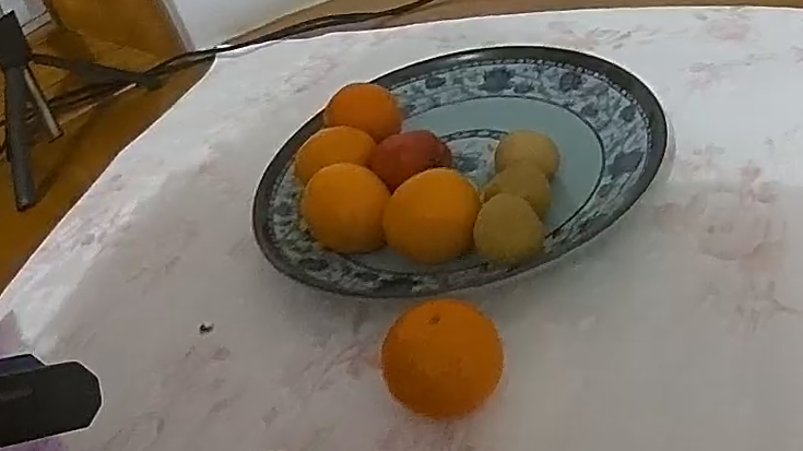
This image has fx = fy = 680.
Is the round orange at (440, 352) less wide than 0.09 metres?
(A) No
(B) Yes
(B) Yes
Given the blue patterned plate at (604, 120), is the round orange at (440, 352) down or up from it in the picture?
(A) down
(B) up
(A) down
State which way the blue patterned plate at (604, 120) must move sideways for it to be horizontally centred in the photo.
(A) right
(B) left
(B) left
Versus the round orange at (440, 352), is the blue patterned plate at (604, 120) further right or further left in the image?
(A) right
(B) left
(A) right
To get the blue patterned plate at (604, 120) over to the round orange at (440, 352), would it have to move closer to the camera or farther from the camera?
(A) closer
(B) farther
(A) closer
